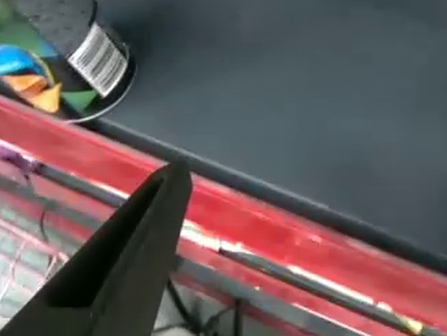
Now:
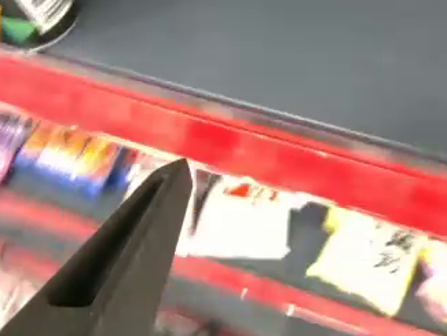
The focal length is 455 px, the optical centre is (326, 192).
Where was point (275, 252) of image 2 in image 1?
hidden
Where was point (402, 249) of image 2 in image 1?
hidden
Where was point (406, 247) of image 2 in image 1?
hidden
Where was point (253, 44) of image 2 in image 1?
[300, 116]
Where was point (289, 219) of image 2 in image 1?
hidden
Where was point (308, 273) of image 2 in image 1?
hidden
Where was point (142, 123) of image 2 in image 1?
hidden
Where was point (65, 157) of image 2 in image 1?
hidden
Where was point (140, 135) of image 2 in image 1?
hidden
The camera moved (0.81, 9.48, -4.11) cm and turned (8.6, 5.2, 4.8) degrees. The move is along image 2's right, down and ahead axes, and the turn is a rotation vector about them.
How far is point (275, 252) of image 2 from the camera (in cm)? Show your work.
Match in image 1: hidden, so can't triangulate
Estimated depth ≈ 67.0 cm
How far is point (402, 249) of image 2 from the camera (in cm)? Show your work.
Match in image 1: hidden, so can't triangulate
Estimated depth ≈ 66.8 cm
